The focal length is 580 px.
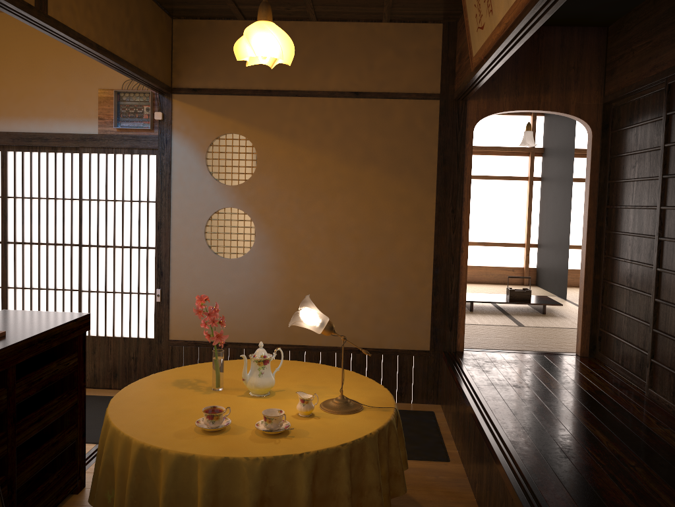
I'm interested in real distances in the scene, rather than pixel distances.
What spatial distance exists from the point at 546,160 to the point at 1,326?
7524 mm

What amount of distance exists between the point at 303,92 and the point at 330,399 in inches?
108

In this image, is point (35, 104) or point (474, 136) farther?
point (474, 136)

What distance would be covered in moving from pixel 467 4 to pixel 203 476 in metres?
3.03

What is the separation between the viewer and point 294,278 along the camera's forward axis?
4.75 m

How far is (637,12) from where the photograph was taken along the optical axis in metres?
4.02

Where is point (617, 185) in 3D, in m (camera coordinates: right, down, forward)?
(2.11, -0.39, 4.40)

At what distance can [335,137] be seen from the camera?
466 cm

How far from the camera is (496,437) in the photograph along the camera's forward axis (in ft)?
9.84

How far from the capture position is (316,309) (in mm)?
6997

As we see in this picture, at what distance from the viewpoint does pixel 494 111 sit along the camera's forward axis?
4.59 m

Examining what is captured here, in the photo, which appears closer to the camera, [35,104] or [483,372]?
[483,372]

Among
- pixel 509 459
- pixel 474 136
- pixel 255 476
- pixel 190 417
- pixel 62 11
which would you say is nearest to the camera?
pixel 255 476

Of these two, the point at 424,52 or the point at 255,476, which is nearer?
the point at 255,476

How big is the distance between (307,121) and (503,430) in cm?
274

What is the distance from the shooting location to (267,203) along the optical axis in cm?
472

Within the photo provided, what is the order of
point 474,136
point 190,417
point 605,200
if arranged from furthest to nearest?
point 474,136 → point 605,200 → point 190,417

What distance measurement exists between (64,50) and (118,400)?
10.8 feet

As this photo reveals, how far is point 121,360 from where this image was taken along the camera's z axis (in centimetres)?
487

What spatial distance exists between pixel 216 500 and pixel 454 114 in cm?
343

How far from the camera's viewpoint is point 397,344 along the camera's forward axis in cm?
474

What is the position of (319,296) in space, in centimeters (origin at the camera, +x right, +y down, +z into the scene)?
(-15, 49, 475)

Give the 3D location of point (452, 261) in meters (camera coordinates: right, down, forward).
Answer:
(0.92, 0.20, 4.67)
